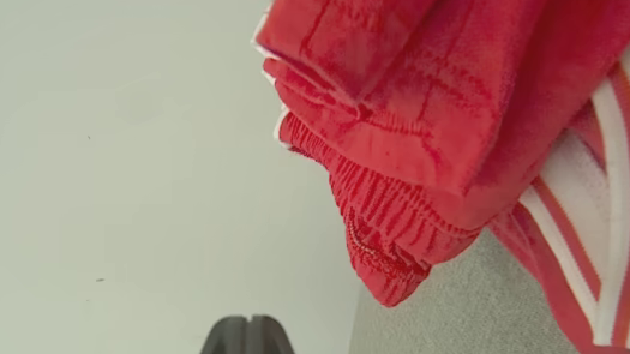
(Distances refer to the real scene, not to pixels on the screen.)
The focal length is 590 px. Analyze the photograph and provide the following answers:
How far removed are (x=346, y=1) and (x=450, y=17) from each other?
24 mm

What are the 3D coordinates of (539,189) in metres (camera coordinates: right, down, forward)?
(0.061, 0.004, 0.168)

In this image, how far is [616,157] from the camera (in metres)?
0.131

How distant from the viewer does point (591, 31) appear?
0.129m

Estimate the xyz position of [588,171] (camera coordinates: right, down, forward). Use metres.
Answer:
(0.069, -0.001, 0.157)

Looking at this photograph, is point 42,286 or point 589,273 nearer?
point 589,273

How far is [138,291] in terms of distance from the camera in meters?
0.617

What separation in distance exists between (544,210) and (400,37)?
7.2 cm

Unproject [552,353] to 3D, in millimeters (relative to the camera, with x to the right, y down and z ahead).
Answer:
(79, 59, 196)

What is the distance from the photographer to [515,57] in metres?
0.126

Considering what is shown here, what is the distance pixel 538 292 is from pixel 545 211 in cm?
5.6

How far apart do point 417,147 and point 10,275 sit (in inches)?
22.05

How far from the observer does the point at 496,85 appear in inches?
5.09

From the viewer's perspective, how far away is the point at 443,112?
0.140m

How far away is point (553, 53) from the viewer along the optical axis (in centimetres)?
13.1

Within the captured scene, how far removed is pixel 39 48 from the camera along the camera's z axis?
521 millimetres

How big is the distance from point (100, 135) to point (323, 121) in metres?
0.414

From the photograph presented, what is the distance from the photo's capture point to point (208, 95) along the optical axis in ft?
1.834

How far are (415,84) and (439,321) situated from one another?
0.179m
